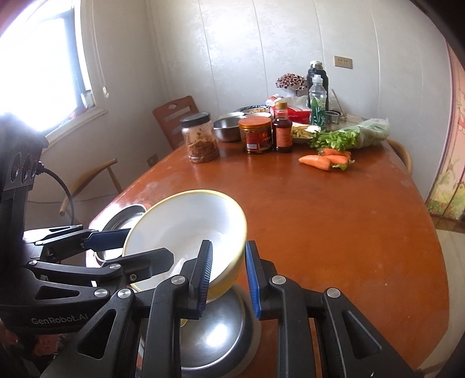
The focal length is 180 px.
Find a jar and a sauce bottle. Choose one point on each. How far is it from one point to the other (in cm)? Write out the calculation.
Jar: pixel (197, 126), depth ~ 46.7 cm
Sauce bottle: pixel (281, 126), depth ~ 45.8 cm
Difference across the image ~ 23.4 cm
Depth difference = 46.7 - 45.8 = 0.9 cm
Total distance = sqrt(difference across the image**2 + depth difference**2) = sqrt(23.4**2 + 0.9**2) = 23.4 cm
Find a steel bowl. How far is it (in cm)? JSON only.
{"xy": [226, 128], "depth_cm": 57.6}
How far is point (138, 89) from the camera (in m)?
1.048
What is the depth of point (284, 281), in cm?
7.8
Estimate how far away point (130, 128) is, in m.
1.090
